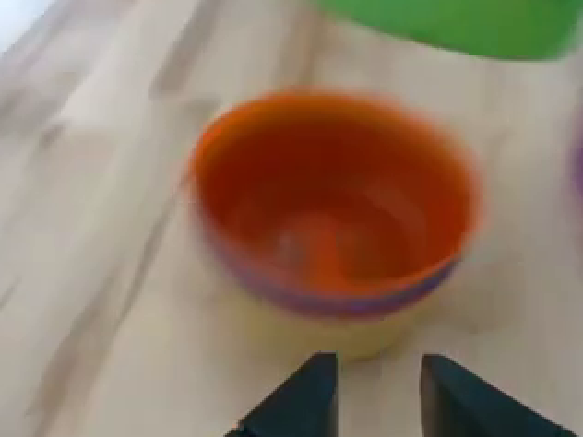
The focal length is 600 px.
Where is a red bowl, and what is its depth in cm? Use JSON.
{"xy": [331, 212], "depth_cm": 31.6}
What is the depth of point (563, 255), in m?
0.334
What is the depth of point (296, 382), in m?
0.092
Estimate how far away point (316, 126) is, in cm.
29.8
